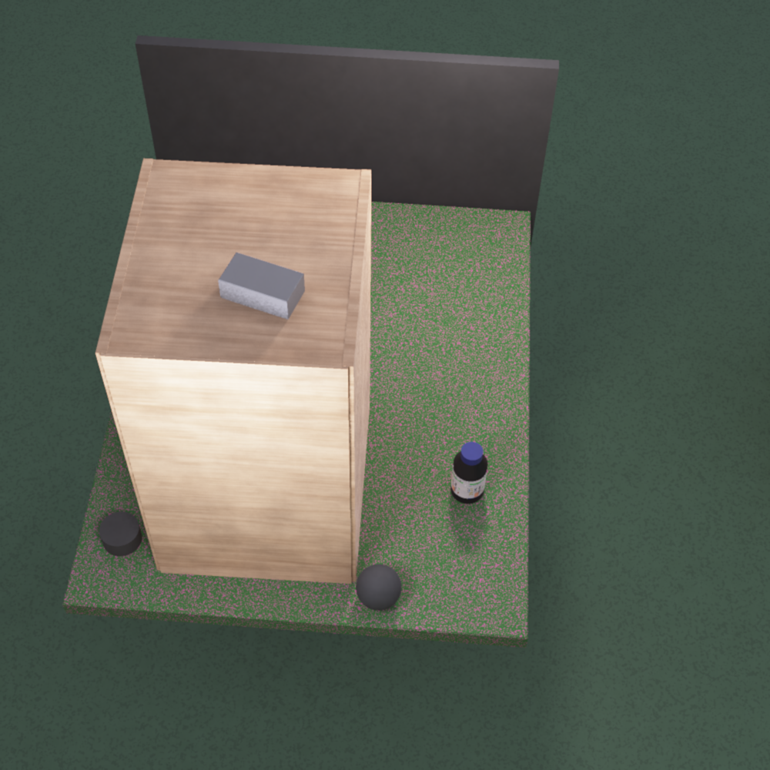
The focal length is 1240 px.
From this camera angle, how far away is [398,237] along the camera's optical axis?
205.0cm

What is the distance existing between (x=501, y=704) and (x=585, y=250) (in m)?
1.276

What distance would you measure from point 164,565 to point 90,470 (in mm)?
1223

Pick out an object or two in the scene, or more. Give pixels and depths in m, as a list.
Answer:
- ball (378,587): 1.606 m
- cap (120,533): 1.680 m

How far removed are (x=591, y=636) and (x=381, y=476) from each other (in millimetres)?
1014

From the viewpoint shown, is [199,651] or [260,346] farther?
[199,651]

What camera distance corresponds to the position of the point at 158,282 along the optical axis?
53.19 inches

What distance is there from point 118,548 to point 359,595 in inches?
13.20

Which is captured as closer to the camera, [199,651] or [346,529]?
[346,529]

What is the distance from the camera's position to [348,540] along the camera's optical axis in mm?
1578

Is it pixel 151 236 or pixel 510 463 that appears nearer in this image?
pixel 151 236

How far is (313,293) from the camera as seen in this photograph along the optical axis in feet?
4.413

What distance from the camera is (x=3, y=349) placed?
3.026 metres

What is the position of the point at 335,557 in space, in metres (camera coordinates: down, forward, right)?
(0.226, 1.616, -0.065)

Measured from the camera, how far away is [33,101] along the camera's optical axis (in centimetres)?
355.9

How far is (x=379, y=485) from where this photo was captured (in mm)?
1765

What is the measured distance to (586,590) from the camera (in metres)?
2.661

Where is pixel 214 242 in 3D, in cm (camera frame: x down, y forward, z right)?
(-15.9, 138.7, -19.1)
